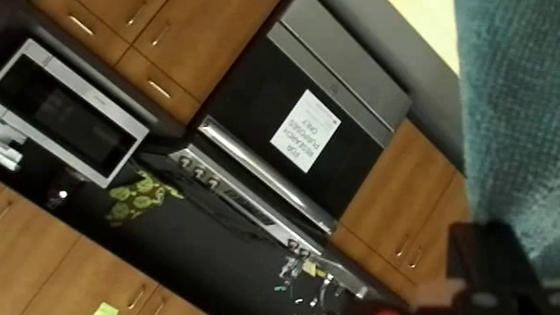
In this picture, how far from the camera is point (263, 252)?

326.3 cm.

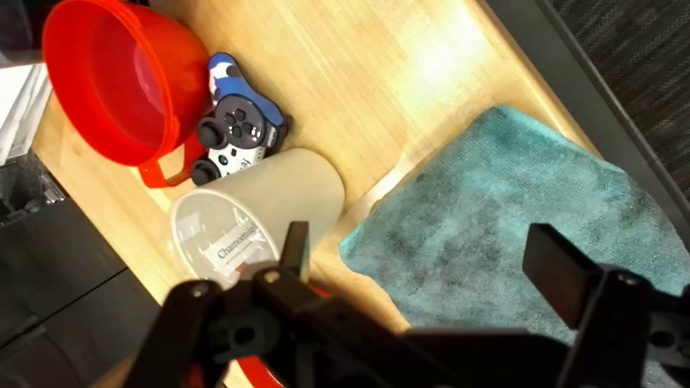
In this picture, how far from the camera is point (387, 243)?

30.0 cm.

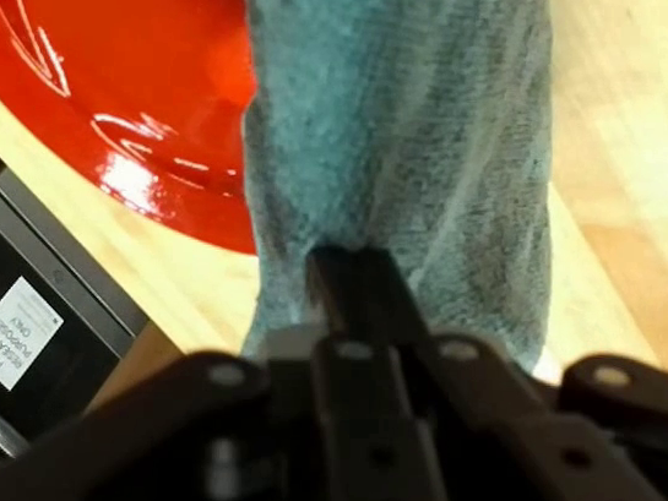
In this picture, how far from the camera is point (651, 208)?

35.9 cm.

